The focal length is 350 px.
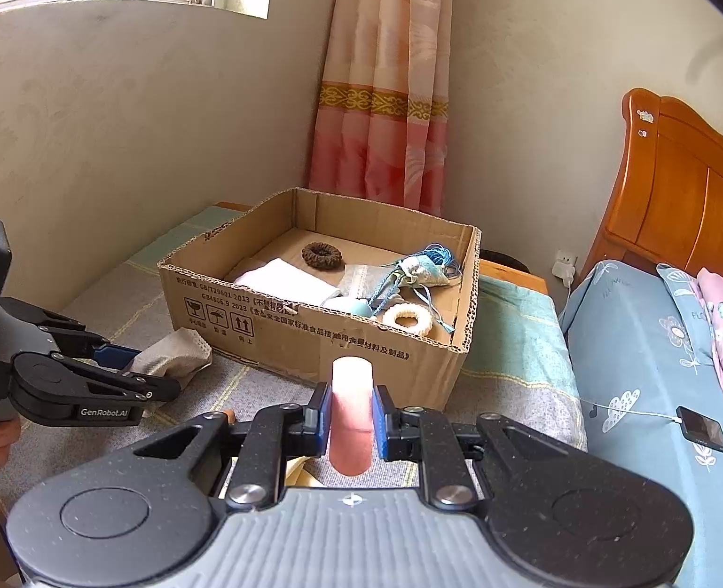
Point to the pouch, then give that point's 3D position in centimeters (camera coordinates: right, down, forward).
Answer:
(176, 353), at (-13.8, 4.3, 23.2)

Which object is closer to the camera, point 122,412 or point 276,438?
point 276,438

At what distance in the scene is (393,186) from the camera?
0.864 meters

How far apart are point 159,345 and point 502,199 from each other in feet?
3.878

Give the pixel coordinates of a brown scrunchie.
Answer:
(322,256)

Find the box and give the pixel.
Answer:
(317,351)

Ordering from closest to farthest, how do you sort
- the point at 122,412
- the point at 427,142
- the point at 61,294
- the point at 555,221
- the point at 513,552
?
1. the point at 513,552
2. the point at 122,412
3. the point at 61,294
4. the point at 427,142
5. the point at 555,221

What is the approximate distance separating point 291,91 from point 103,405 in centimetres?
74.7

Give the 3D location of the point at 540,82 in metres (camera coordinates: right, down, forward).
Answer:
(0.593, -0.709, 0.893)

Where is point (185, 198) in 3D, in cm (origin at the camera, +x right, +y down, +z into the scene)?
(-27.8, -15.6, 49.5)

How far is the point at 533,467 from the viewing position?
0.060 metres

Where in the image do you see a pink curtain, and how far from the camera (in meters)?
(378, 107), 0.755 meters

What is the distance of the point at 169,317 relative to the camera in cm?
31.4

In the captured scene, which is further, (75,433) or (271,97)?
(271,97)

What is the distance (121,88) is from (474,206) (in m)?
1.128

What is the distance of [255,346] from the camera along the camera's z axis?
0.866 feet

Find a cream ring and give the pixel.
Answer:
[407,319]

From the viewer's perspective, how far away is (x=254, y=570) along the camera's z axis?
0.036 meters

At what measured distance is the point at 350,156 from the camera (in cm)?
82.8

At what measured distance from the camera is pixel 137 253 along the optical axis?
0.406 metres

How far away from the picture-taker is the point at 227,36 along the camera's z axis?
1.405 feet

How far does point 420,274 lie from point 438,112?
0.696m

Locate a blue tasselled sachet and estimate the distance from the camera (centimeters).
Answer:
[423,269], 36.3 centimeters
